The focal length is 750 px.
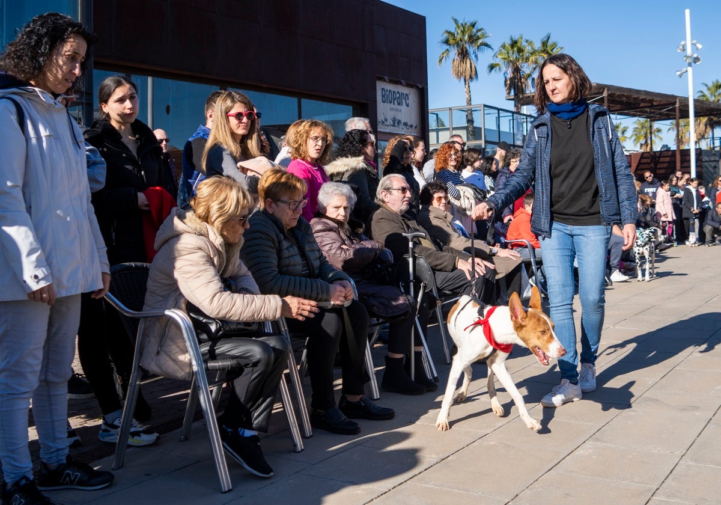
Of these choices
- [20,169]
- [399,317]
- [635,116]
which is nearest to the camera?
[20,169]

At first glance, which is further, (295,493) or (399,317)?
(399,317)

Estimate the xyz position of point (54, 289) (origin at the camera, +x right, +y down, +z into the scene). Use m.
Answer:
(-1.31, 0.16, 3.22)

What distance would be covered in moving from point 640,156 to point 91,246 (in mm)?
34015

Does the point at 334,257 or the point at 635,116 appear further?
the point at 635,116

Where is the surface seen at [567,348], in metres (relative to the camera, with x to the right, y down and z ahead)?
(1.43, 0.67, 5.19)

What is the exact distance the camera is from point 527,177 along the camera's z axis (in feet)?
17.1

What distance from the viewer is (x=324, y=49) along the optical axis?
46.5 feet

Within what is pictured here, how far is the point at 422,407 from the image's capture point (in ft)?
16.3

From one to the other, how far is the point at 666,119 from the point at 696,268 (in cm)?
2194

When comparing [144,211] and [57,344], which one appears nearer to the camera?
[57,344]

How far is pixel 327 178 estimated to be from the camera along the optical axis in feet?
19.7

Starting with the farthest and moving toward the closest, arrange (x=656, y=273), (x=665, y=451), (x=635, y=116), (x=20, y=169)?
(x=635, y=116) → (x=656, y=273) → (x=665, y=451) → (x=20, y=169)

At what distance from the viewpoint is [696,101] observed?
3178cm

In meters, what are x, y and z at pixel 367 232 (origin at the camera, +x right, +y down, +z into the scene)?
(0.06, -0.17, 6.34)

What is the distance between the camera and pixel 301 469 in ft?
12.5

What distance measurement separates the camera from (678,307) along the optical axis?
9.26 metres

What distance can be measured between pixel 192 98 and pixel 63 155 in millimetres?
8732

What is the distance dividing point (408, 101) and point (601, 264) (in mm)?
12265

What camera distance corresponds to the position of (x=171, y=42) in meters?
11.2

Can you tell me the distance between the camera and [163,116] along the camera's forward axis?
11.2 metres

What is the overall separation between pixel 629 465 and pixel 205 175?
3235mm

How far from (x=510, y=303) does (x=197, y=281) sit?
179 cm
